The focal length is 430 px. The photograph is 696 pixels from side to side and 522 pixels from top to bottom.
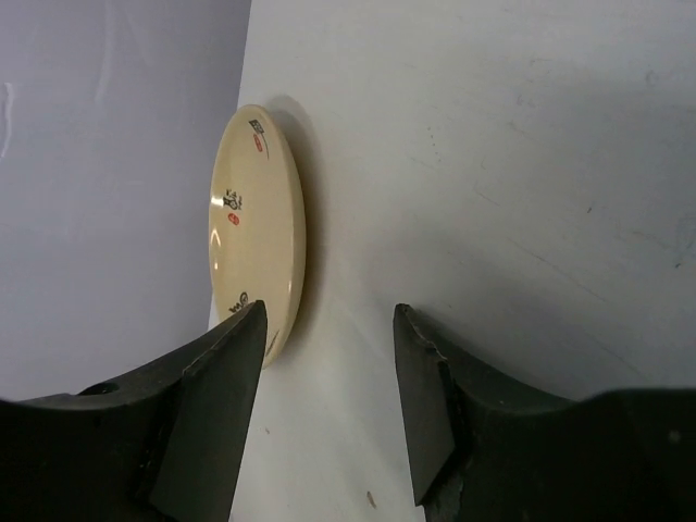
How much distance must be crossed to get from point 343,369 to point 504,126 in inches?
4.69

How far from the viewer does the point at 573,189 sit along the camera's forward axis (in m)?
0.094

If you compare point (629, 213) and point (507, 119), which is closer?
point (629, 213)

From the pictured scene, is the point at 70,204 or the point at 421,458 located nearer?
the point at 421,458

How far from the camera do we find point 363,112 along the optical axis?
165mm

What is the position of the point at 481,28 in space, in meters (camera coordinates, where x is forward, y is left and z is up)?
(0.115, -0.036, 0.065)

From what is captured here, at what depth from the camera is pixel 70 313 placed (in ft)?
1.238

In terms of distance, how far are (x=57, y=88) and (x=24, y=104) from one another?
0.077ft

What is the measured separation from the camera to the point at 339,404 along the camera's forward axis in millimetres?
189

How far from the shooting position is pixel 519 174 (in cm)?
10.6

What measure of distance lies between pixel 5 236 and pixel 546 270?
1.239 ft

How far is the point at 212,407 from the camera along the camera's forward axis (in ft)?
0.301

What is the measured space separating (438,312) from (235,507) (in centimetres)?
30.5

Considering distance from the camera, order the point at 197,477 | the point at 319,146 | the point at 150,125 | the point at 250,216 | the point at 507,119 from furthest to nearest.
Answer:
the point at 150,125
the point at 250,216
the point at 319,146
the point at 507,119
the point at 197,477

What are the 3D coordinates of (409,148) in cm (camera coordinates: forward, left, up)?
(14.2, -2.0, 4.0)

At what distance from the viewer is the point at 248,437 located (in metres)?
0.307

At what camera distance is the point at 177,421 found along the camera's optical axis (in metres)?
0.074
